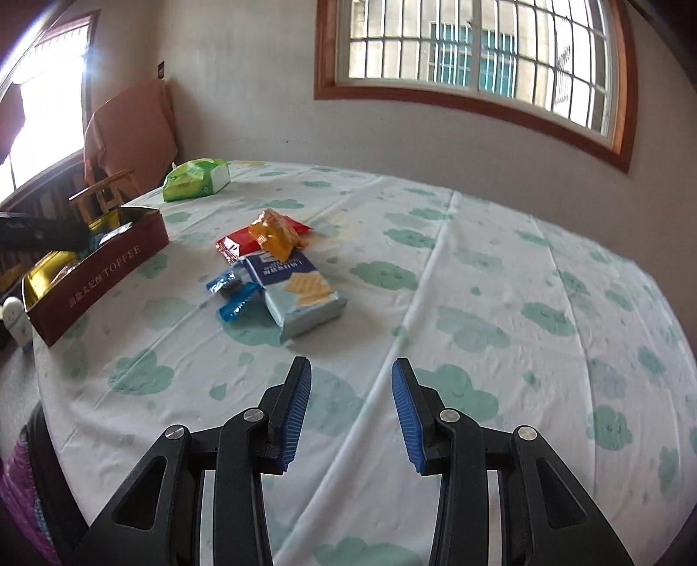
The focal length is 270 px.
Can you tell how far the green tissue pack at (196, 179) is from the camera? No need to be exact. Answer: 44 cm
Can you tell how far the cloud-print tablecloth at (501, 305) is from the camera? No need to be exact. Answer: 23 cm
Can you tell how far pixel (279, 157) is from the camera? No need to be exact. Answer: 142 cm
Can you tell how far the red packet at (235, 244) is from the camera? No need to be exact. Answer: 28 cm
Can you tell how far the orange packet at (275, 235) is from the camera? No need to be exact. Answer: 25 cm
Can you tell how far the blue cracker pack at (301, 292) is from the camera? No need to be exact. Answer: 21 cm
